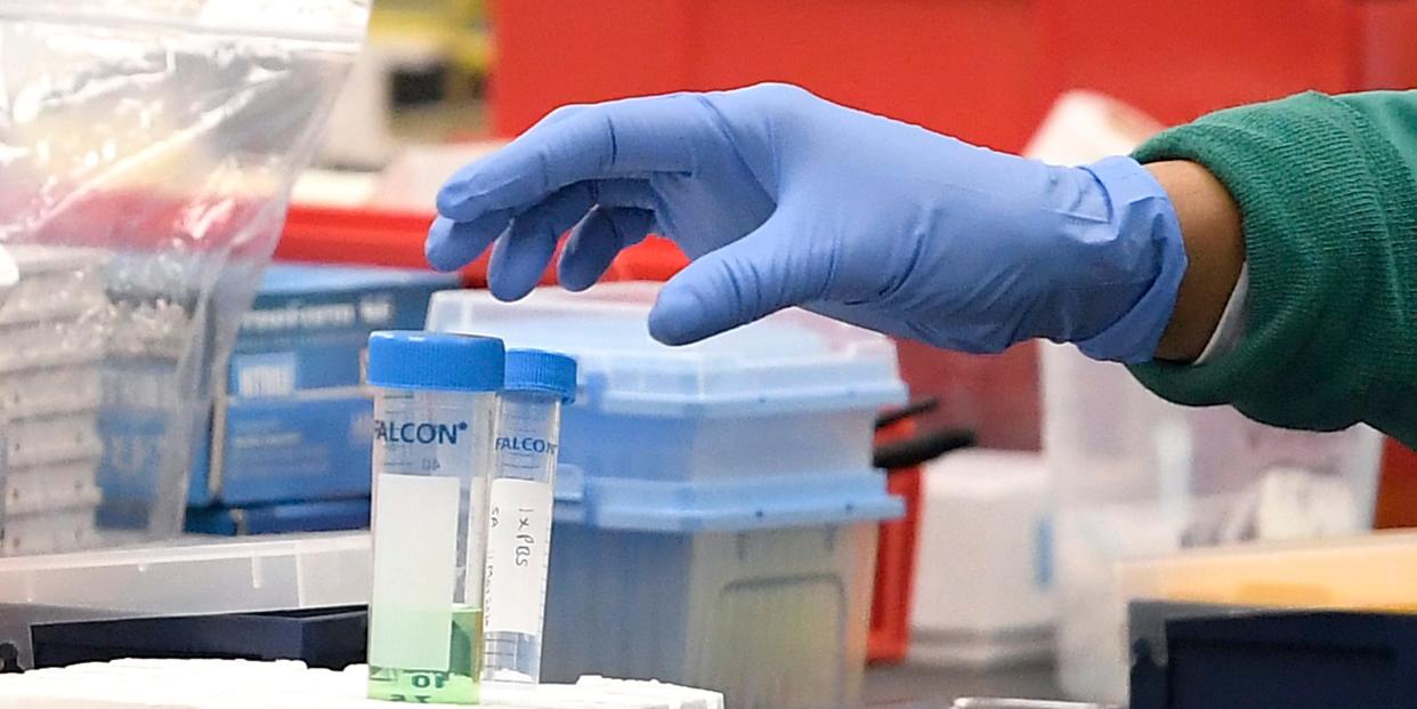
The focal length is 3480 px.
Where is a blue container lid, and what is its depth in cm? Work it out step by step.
Pixel: (723, 501)
Edge pixels: (556, 504), (901, 501)
Size in the image = √((901 − 556)² + (504 − 501)²) = 345 px
Actual size ≈ 12.0 cm
Distance = focal length × actual size ÷ size in the image = 3480 × 12.0 ÷ 345 = 121.0 cm
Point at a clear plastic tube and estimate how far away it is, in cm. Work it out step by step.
Pixel: (523, 512)
Edge pixels: (509, 679), (537, 351)
Size in the image = √((537 − 509)² + (679 − 351)²) = 329 px
Actual size ≈ 9.6 cm
Distance = focal length × actual size ÷ size in the image = 3480 × 9.6 ÷ 329 = 101.5 cm
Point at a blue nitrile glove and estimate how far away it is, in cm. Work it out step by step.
Pixel: (824, 222)
Edge pixels: (450, 182), (1181, 267)
Size in the image = √((1181 − 450)² + (267 − 182)²) = 736 px
Actual size ≈ 22.2 cm
Distance = focal length × actual size ÷ size in the image = 3480 × 22.2 ÷ 736 = 105.0 cm
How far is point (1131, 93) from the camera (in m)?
1.672
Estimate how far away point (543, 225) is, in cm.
108.1
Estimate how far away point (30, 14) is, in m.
1.239
